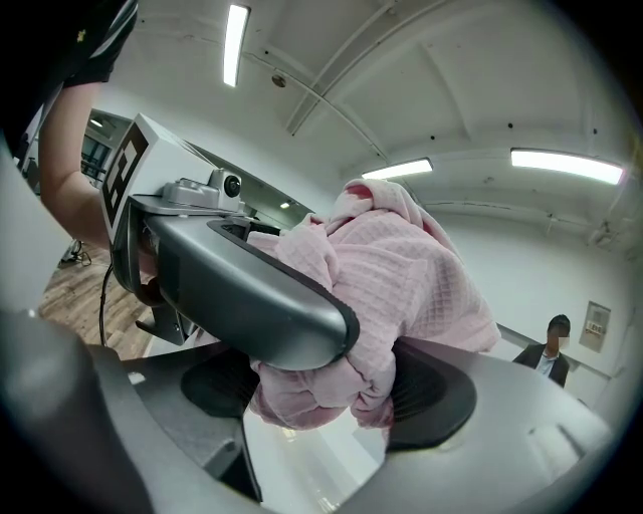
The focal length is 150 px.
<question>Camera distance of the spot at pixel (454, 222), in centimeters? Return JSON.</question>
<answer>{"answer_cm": 220.8}</answer>
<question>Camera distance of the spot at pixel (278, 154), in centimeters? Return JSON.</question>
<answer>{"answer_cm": 267.7}</answer>
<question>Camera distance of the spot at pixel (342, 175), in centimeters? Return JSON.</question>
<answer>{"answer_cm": 345.1}</answer>
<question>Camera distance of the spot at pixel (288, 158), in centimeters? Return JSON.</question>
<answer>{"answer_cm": 279.6}</answer>
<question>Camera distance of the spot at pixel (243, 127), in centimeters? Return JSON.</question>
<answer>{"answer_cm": 219.3}</answer>
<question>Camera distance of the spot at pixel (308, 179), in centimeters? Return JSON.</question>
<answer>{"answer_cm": 312.2}</answer>
